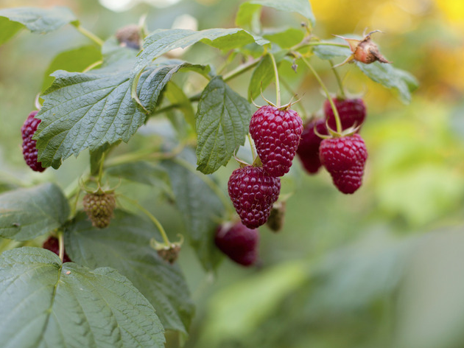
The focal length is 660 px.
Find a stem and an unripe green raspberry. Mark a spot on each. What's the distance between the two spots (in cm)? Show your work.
Stem: pixel (326, 93), depth ≈ 22.2 cm
Unripe green raspberry: pixel (99, 207), depth ≈ 21.2 cm
Difference across the image ≈ 8.3 cm
Depth difference = 22.2 - 21.2 = 1.0 cm
Total distance = sqrt(difference across the image^2 + depth difference^2) = sqrt(8.3^2 + 1.0^2) = 8.4 cm
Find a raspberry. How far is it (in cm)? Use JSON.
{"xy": [276, 138], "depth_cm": 19.3}
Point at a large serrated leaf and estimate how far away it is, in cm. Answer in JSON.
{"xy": [97, 108], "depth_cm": 19.4}
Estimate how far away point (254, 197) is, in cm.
20.3
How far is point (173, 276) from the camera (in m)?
0.228
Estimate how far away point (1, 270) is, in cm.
18.4
